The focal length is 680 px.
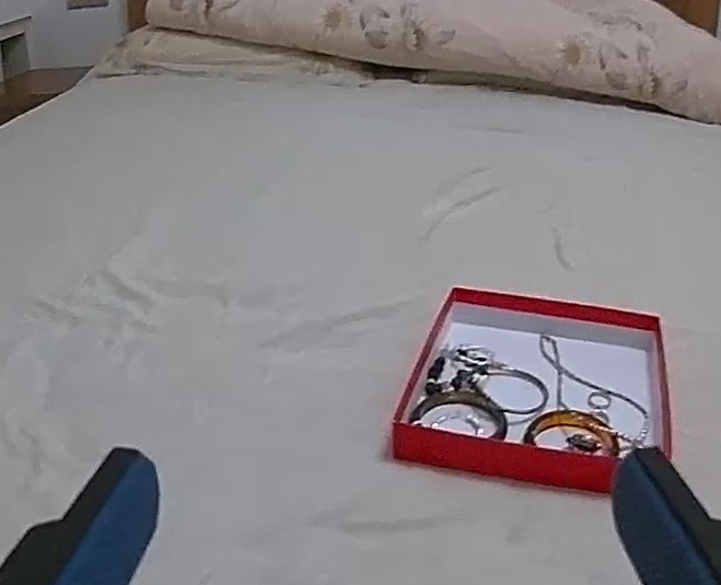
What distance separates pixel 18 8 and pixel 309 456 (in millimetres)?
2177

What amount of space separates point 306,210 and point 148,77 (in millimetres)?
981

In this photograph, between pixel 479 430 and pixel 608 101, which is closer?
pixel 479 430

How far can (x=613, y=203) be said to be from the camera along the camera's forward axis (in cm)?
94.2

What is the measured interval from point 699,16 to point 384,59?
989mm

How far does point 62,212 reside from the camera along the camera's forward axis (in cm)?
87.4

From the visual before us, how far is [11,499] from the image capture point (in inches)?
16.96

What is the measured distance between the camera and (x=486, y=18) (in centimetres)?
144.1

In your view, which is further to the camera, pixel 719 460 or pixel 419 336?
pixel 419 336

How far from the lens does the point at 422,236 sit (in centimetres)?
82.2

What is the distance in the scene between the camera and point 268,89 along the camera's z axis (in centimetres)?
149.5

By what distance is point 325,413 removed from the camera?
0.531 metres

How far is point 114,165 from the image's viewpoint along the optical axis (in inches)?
40.89

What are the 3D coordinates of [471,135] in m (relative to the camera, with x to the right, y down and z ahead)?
(0.202, -0.290, 1.203)

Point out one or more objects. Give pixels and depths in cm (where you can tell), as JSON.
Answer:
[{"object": "dark round bangle", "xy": [460, 413]}, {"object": "silver chain necklace", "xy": [560, 376]}, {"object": "shallow red box", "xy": [504, 458], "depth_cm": 46.0}]

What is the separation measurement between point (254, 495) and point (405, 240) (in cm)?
43.4

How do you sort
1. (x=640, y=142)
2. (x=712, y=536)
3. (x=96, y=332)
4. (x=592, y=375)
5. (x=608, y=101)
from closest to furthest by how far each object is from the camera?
(x=712, y=536) < (x=592, y=375) < (x=96, y=332) < (x=640, y=142) < (x=608, y=101)

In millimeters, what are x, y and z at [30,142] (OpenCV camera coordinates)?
(-649, -287, 1180)
